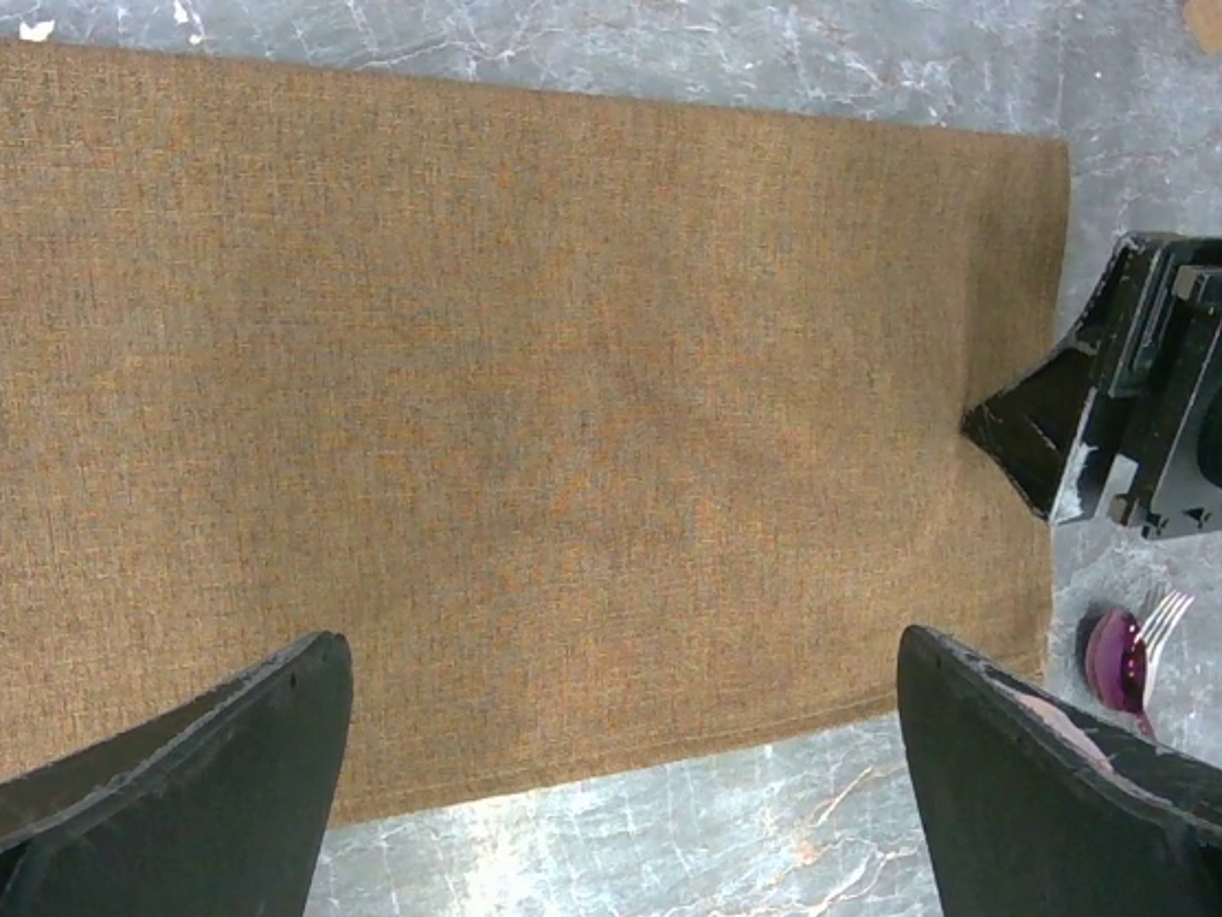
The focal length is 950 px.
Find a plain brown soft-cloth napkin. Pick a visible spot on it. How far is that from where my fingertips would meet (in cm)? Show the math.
Where the fingertips would meet: at (619, 648), depth ≈ 14.9 cm
Plain brown soft-cloth napkin: at (211, 356), depth ≈ 28.2 cm
Forward = object depth - fingertip depth = 28.2 - 14.9 = 13.3 cm
Right of the fingertips ≈ -12.3 cm
Down from the fingertips ≈ -7.0 cm
Straight-line distance = √(forward² + right² + down²) = √(13.3² + (-12.3)² + (-7.0)²) = 19.4 cm
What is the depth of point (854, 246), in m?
0.372
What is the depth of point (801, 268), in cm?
36.3
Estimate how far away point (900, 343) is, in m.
0.386
